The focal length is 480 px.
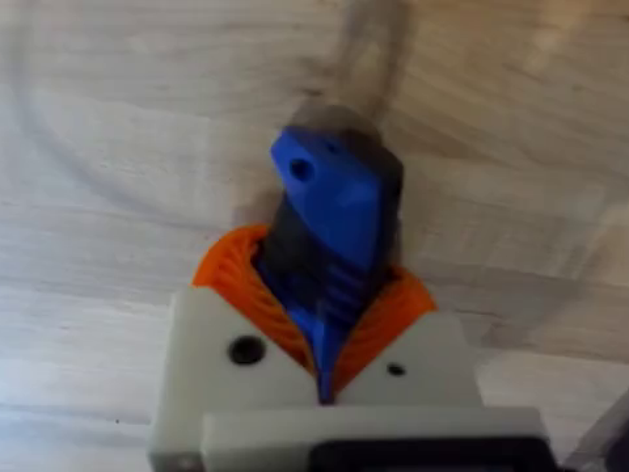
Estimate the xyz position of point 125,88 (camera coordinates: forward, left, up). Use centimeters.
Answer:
(16.4, 6.5, 5.1)

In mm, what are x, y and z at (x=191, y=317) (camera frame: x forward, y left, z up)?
(156, 40, -27)

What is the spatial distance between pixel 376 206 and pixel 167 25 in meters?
0.09

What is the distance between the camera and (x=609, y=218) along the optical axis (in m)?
0.19

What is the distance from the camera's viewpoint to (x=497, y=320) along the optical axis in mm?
222

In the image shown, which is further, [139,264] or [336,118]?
[139,264]

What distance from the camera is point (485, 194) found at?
18.6 cm

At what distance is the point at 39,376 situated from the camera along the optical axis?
9.59 inches

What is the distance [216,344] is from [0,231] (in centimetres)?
11.5

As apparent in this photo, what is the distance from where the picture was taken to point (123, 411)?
0.847 ft

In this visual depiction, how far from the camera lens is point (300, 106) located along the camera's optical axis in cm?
16.8

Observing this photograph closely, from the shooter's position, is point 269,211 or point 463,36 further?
point 269,211

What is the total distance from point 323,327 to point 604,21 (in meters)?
0.14

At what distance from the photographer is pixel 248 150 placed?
177 mm

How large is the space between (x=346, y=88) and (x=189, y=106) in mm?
55

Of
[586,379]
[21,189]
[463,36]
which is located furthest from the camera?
[586,379]

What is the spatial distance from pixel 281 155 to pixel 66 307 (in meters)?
0.13

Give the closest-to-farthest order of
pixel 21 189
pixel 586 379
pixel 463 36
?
1. pixel 463 36
2. pixel 21 189
3. pixel 586 379

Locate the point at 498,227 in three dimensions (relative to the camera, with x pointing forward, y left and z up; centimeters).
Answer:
(19.4, -7.5, 0.3)

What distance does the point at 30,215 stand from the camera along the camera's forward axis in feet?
0.63

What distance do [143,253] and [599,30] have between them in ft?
0.61

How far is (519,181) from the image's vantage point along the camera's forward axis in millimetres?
183

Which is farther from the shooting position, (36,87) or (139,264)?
(139,264)
